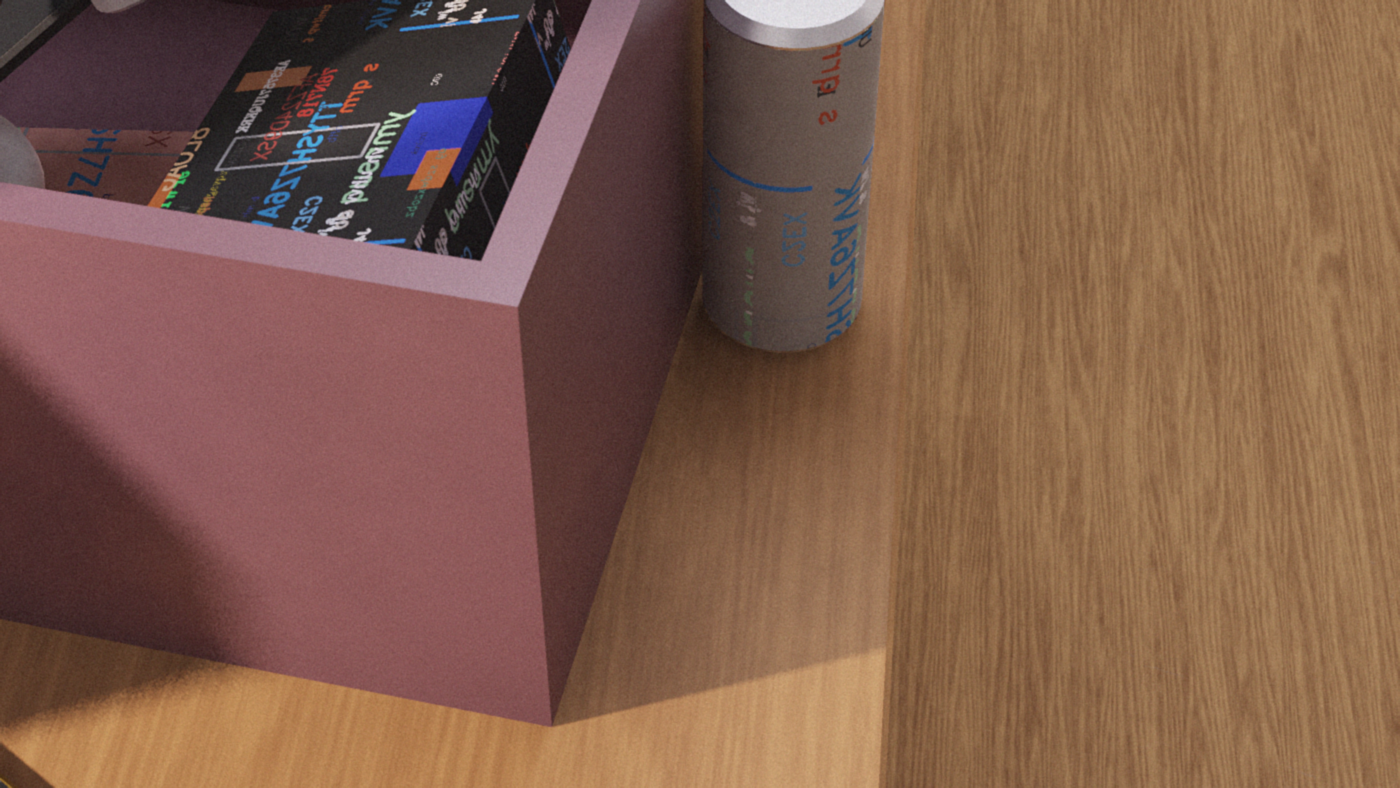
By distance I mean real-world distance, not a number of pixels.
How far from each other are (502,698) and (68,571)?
0.421 feet

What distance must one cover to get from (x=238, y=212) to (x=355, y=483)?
10.4 centimetres

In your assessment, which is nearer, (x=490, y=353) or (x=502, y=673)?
(x=490, y=353)

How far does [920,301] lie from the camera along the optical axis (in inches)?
71.06

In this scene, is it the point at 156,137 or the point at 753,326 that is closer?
the point at 753,326

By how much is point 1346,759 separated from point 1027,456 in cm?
32.5

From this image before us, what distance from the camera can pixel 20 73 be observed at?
2.751 ft

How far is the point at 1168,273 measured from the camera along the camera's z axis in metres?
1.827

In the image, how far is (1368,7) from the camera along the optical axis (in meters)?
2.058

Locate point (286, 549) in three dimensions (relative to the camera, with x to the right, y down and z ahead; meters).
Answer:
(-0.111, 0.042, 0.615)

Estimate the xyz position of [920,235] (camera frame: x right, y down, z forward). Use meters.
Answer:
(0.179, -0.129, 1.856)

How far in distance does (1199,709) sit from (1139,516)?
0.556 ft

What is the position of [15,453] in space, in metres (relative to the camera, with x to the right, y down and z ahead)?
(-0.183, 0.016, 0.611)

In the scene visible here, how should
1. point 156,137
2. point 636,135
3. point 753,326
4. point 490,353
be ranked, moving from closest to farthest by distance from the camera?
point 490,353 → point 636,135 → point 753,326 → point 156,137

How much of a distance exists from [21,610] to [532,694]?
0.511 ft

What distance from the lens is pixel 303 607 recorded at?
0.633 metres

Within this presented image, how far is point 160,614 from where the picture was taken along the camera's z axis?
2.140 feet

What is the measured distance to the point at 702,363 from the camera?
74.5 centimetres

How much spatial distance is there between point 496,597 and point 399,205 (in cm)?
11.1

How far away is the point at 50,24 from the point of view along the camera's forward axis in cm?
70.9

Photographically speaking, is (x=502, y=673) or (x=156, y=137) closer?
(x=502, y=673)

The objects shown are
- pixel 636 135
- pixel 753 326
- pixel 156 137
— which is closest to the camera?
pixel 636 135

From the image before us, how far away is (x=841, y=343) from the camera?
0.751m
